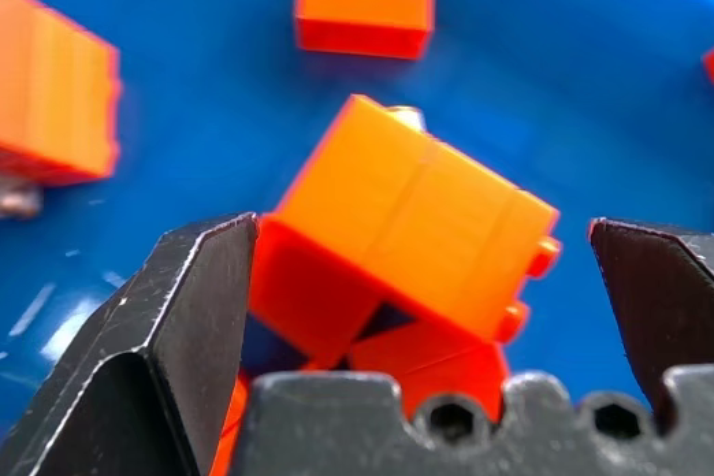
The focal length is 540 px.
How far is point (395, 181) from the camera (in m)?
0.107
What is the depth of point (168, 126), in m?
0.134
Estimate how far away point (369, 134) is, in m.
0.109
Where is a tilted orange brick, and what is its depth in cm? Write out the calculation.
Position in the image: (413, 215)
Edge pixels: (284, 195), (515, 332)
Apparent size = sqrt((515 - 284)^2 + (332 - 195)^2) = 269 px
Physical size ≈ 5.2 cm
Distance from the camera = focal length * physical size / apparent size = 540 * 5.2 / 269 = 10.4 cm
